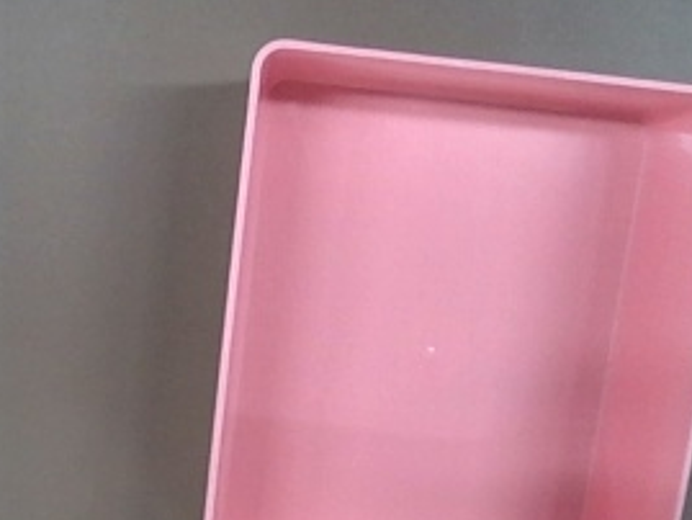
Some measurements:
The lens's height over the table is 58.1 centimeters.
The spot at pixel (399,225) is 0.0 centimeters above the table.
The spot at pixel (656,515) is 8.5 centimeters above the table.
